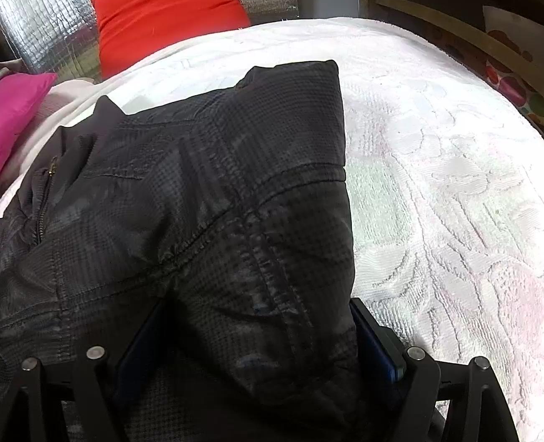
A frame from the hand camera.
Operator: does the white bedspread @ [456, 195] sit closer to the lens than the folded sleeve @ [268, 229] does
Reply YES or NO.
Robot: NO
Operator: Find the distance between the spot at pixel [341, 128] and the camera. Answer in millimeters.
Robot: The camera is 110 mm from the spot at pixel [341, 128].
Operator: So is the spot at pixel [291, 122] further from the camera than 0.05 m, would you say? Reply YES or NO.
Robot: YES
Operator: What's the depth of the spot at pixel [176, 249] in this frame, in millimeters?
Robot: That's 111 mm.
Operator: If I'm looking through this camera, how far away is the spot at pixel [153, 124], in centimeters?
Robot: About 19 cm from the camera.
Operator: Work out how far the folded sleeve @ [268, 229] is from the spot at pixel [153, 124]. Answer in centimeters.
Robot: Straight line: 16 cm.
